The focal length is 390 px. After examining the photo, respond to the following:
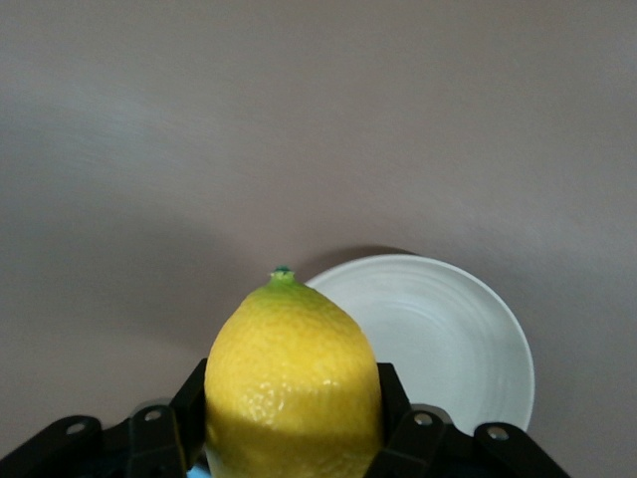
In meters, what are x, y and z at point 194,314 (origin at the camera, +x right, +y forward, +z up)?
(-0.089, 0.271, -0.050)

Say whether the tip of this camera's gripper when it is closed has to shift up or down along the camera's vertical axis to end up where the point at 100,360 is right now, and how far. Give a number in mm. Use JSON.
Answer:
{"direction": "down", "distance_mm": 21}

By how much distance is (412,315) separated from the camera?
0.885 ft

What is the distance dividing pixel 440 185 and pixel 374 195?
4.7 cm

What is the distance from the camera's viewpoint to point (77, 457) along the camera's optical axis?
0.098 meters

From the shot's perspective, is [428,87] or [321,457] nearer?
[321,457]

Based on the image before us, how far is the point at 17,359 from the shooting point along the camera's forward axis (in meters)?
0.269

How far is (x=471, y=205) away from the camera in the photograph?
0.271m

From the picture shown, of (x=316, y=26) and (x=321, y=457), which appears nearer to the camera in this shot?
(x=321, y=457)

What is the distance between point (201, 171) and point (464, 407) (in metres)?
0.250

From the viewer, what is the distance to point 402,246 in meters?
0.272

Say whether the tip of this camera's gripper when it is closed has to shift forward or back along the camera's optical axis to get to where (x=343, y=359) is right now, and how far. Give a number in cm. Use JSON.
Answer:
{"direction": "back", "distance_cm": 3.6}

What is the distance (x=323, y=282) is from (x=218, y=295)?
0.077m

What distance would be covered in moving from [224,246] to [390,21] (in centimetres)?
18.7

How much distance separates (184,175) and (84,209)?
0.072m

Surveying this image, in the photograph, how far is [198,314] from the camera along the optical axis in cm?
27.1

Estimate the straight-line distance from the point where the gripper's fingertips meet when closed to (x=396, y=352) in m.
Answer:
0.127

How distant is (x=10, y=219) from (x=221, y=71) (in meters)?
0.173

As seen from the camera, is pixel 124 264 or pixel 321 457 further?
pixel 124 264

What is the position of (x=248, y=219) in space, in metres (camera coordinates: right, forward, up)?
(-0.050, 0.265, 0.016)

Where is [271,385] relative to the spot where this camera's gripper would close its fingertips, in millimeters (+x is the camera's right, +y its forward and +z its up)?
(-5, -45, 18)

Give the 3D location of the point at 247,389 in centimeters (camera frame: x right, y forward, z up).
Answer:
(-2.3, 12.0, -4.6)

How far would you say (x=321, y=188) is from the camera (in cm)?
26.5

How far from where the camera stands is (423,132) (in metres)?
0.264

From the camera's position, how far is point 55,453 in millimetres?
93
